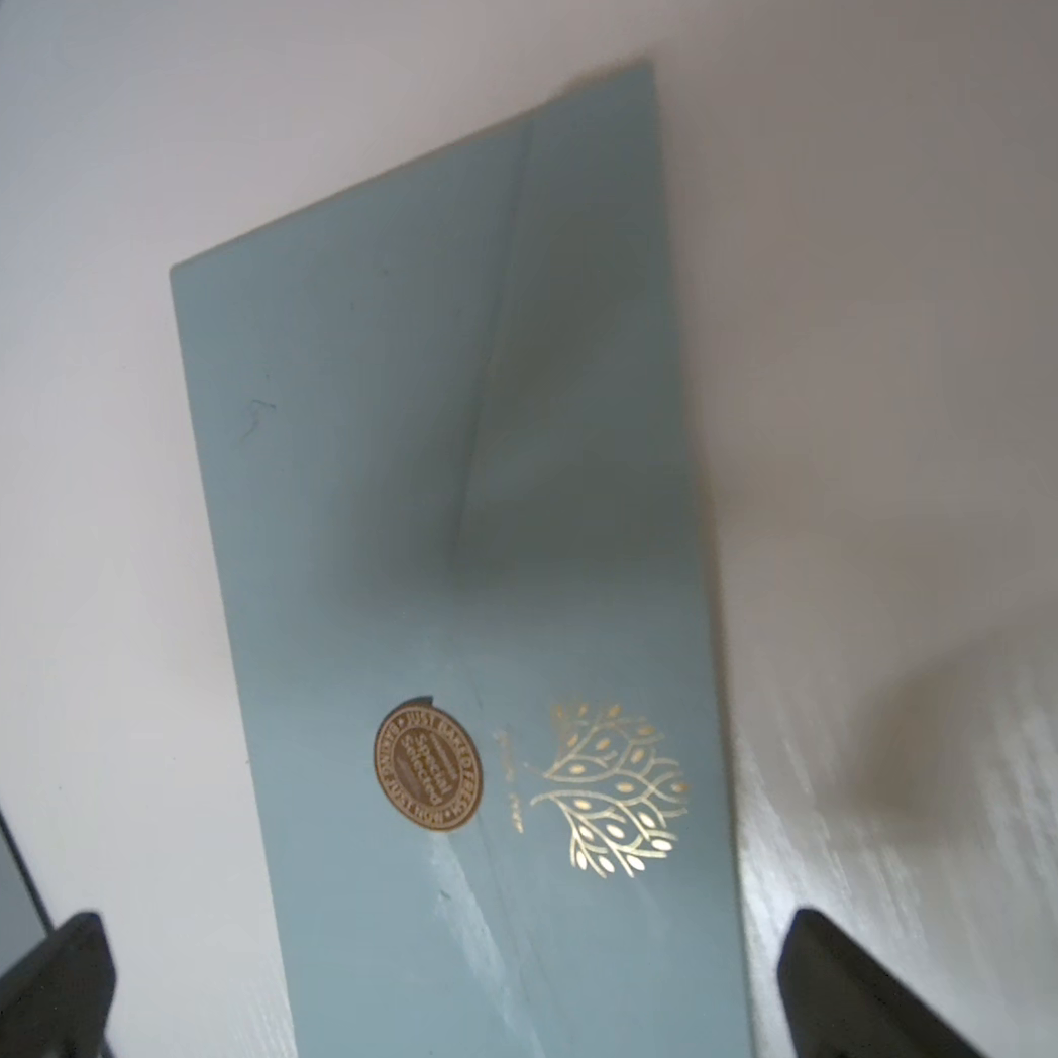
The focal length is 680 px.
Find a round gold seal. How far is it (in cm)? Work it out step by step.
Location: (424, 748)
Edge pixels: (387, 717), (470, 817)
Apparent size = √((470 - 387)² + (817 - 717)²) = 130 px
True size ≈ 2.7 cm
Depth = focal length × true size / apparent size = 680 × 2.7 / 130 = 14.1 cm
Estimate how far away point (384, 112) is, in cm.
13.1
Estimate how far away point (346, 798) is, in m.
0.158
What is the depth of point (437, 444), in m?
0.136
